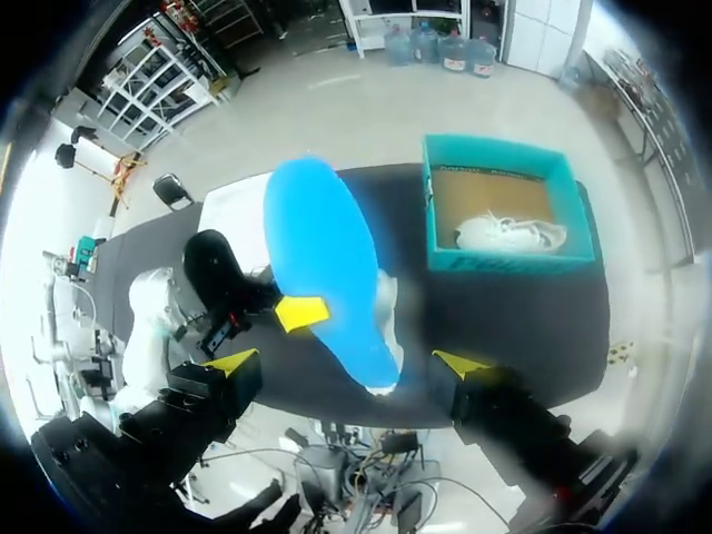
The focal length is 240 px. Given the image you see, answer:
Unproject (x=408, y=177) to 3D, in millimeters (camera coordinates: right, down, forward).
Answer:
(167, -252, 604)

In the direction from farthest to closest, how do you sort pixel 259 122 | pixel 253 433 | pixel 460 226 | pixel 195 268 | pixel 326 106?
pixel 259 122 > pixel 326 106 > pixel 253 433 > pixel 460 226 > pixel 195 268

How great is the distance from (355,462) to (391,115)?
2421mm

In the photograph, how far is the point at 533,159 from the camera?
420mm

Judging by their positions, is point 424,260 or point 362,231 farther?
point 424,260

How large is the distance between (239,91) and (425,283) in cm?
338.6

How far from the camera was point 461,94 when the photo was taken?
4.768 feet

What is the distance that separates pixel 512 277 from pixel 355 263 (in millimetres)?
518

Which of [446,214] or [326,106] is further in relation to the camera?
[326,106]

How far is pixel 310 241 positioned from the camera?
0.164 m

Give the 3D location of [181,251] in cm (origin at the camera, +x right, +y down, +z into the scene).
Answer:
(-15.8, -1.6, 18.2)

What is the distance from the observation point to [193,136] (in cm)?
229.8

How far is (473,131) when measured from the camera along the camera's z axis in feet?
4.498

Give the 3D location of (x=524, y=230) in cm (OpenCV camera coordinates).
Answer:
(39.6, -8.5, 41.6)

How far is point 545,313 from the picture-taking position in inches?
17.35

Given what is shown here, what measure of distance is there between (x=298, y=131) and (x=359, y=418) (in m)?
2.048

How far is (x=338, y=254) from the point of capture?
16.3 cm

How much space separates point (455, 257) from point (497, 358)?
288mm

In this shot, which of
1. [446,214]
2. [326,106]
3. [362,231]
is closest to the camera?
[362,231]

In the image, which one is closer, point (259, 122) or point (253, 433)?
point (253, 433)

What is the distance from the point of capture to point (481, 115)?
1.376m

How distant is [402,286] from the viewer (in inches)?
21.81

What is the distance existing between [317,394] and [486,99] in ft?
7.776
